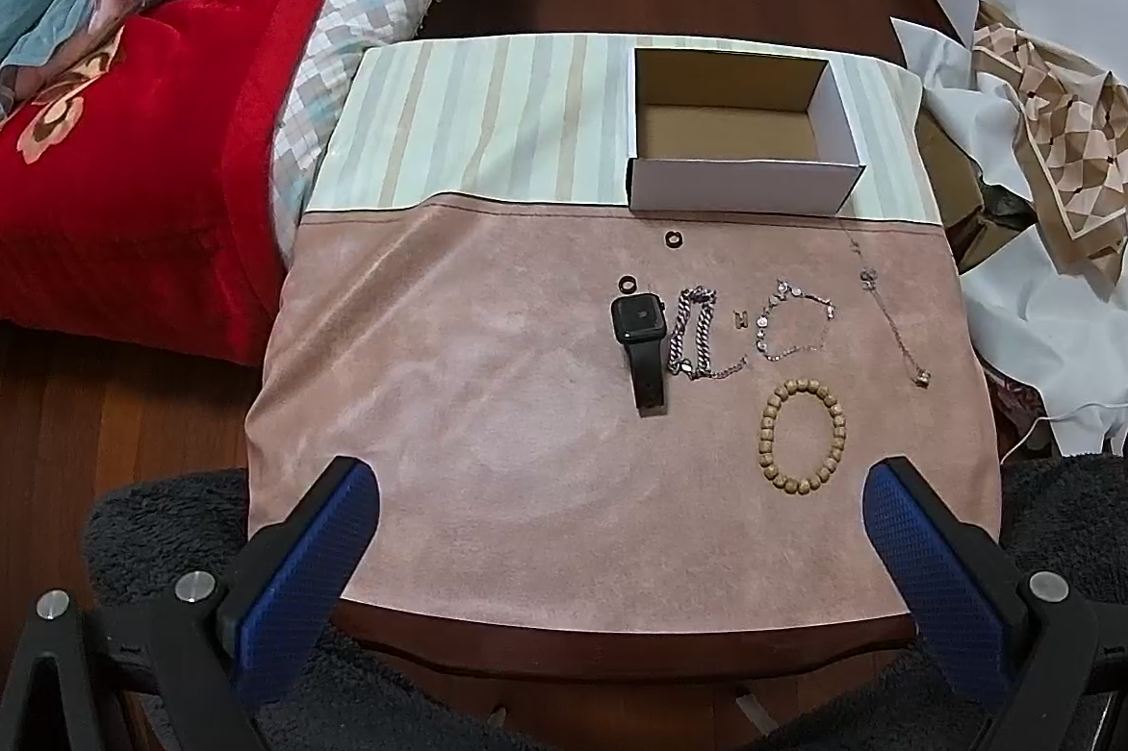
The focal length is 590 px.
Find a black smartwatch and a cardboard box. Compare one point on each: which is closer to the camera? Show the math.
Black smartwatch: at (637, 314), depth ≈ 39.1 cm
Cardboard box: at (728, 132), depth ≈ 51.5 cm
Compare the depths: 39.1 < 51.5
Answer: black smartwatch
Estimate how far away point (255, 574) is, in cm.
6.9
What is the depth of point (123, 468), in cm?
76.4
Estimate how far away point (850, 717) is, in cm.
29.2
